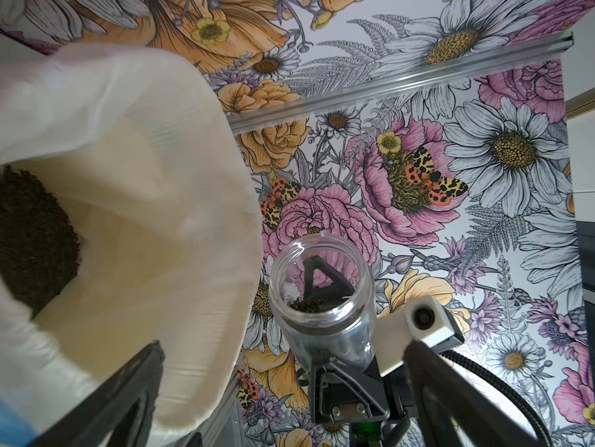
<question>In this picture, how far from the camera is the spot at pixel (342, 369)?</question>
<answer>194 mm</answer>
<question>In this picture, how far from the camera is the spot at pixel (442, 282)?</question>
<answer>690 mm</answer>
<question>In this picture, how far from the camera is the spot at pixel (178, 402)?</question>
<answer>200 mm</answer>
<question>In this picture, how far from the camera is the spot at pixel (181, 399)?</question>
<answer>203 mm</answer>
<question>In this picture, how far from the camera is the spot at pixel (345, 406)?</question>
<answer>223 mm</answer>
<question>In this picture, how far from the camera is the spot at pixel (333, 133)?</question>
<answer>717 mm</answer>
